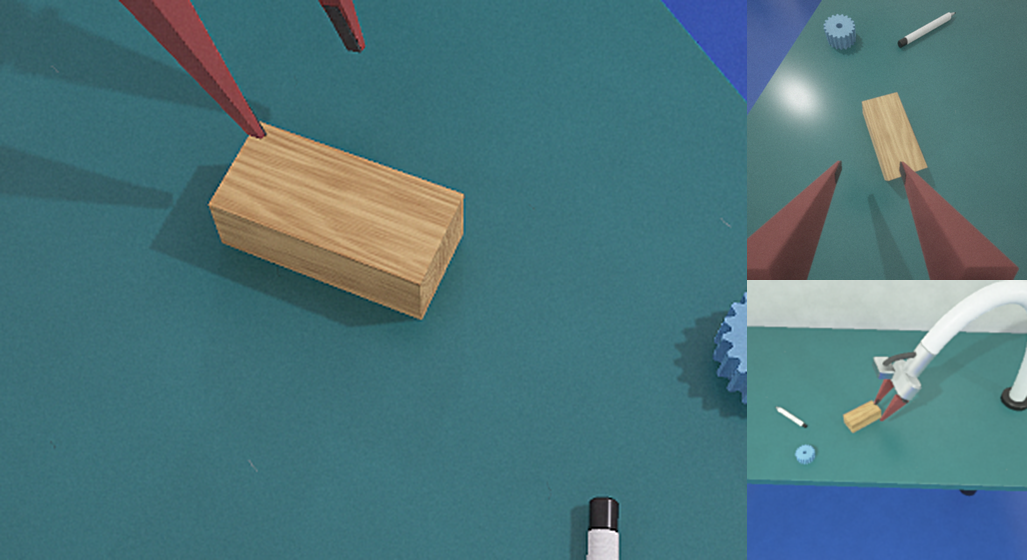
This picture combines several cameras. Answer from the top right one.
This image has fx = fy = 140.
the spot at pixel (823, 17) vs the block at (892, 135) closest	the block at (892, 135)
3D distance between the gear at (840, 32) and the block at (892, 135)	183 mm
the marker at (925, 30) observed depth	248 mm
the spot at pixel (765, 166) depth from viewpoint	172 mm
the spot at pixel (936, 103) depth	226 mm
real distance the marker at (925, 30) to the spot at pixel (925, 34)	12 mm
